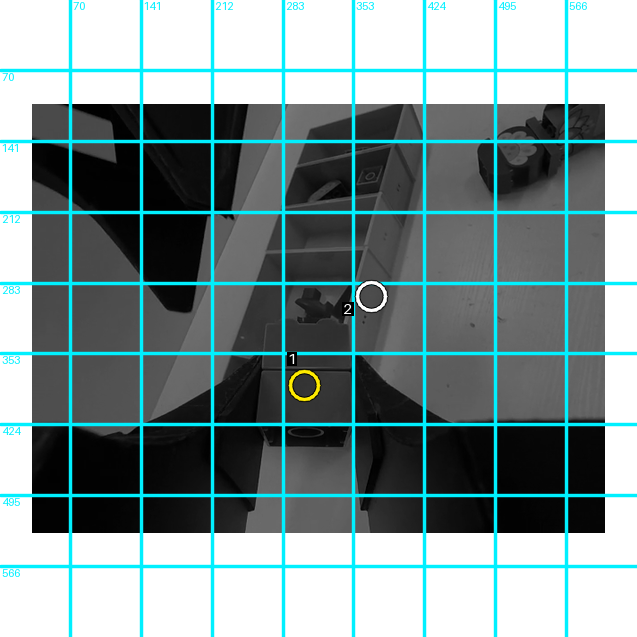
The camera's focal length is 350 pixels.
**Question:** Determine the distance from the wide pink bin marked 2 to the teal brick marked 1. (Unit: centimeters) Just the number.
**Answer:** 30.8

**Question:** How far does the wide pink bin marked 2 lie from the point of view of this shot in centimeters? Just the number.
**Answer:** 41.5

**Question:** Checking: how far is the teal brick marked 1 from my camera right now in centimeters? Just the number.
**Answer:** 11.8

